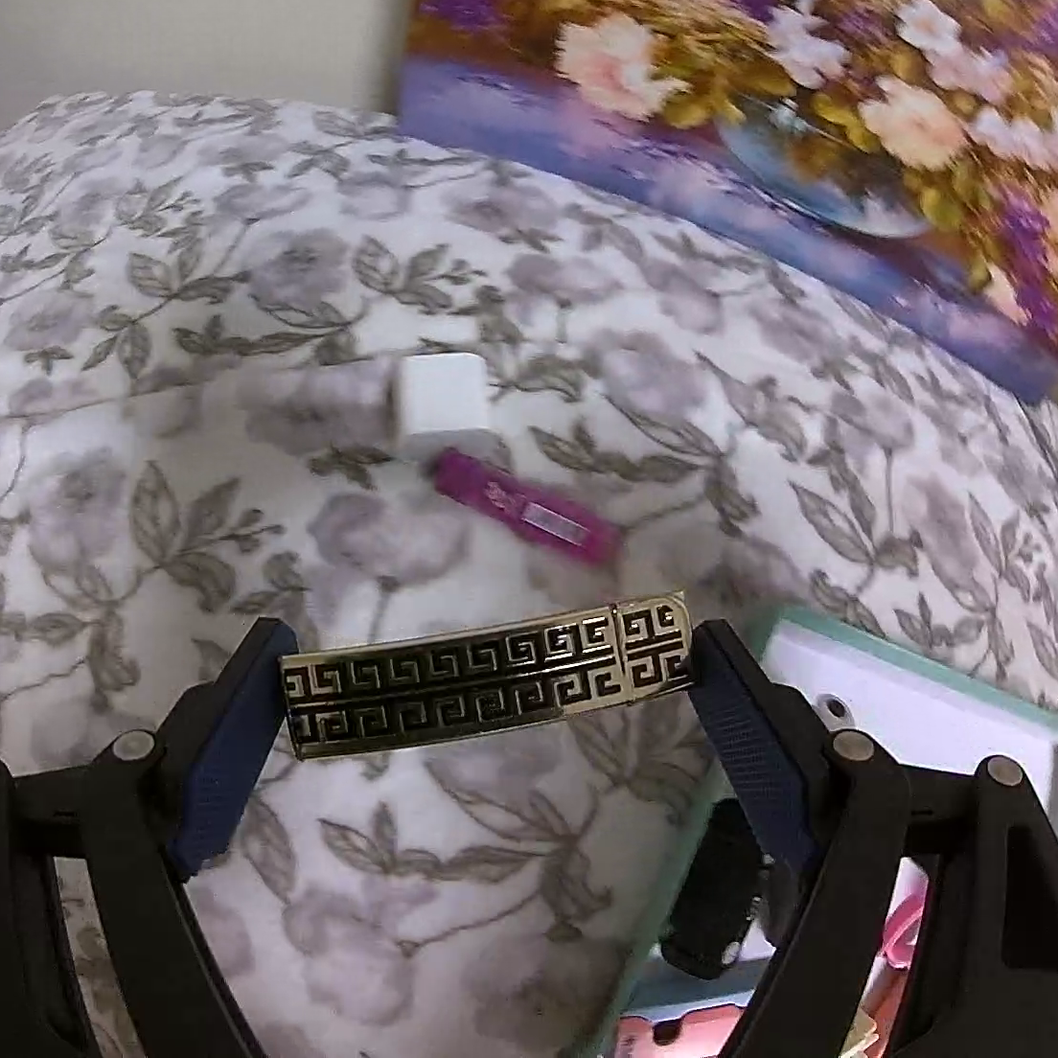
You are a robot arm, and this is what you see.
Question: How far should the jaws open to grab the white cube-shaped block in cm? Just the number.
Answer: 4.1

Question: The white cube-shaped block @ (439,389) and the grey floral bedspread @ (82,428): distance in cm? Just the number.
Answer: 18.6

